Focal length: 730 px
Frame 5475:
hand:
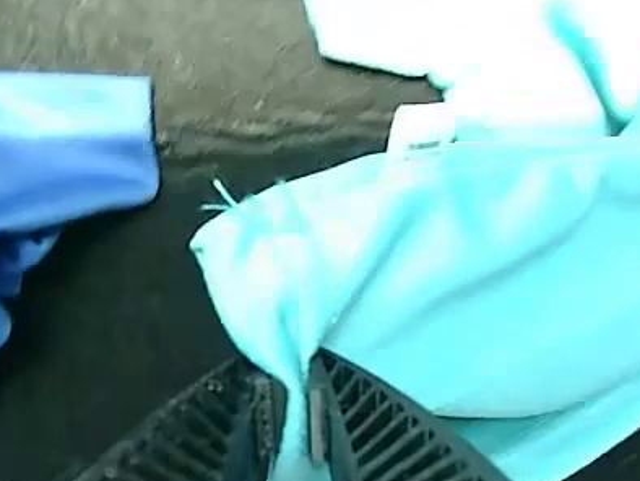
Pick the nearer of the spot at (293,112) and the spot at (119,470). The spot at (119,470).
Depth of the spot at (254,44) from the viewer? About 0.253m.
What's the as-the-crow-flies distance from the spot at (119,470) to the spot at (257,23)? About 0.186m.
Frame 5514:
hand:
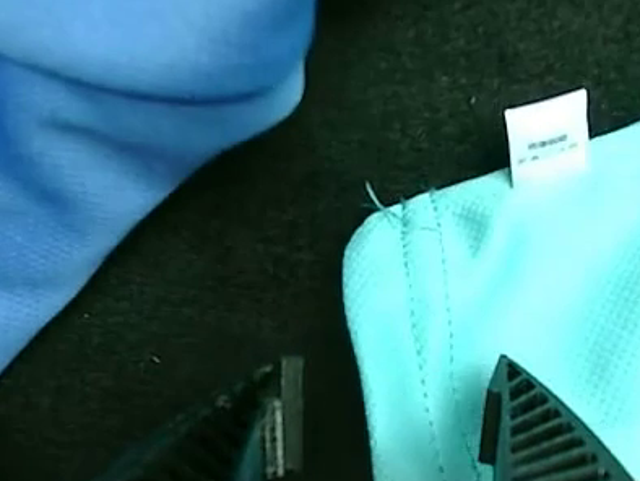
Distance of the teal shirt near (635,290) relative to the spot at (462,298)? About 0.039m.
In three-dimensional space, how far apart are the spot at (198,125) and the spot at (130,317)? About 0.055m.
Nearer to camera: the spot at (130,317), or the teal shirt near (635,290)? The teal shirt near (635,290).
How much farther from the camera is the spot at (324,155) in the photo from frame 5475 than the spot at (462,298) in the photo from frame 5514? 0.097m.
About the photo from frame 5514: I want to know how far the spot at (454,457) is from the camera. About 0.159m.
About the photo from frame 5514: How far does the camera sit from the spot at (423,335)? About 0.155m.
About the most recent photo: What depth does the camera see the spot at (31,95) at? About 0.149m.
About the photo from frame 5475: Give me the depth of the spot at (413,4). About 0.243m.
